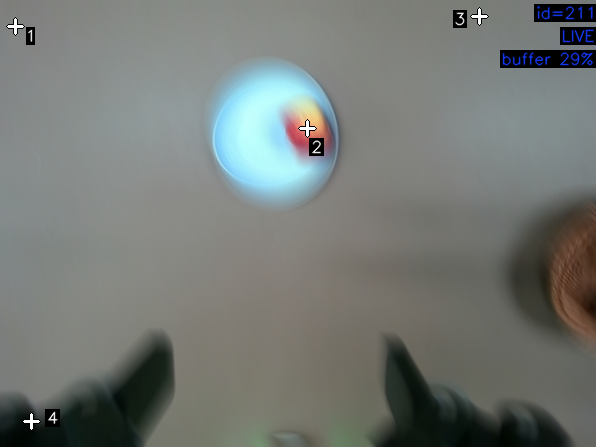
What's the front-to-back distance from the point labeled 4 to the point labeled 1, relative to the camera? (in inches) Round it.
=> 19in.
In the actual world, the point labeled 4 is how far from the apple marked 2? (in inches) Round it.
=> 18in.
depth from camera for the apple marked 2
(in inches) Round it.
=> 20in.
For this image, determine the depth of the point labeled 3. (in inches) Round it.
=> 21in.
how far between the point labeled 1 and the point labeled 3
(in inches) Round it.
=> 29in.
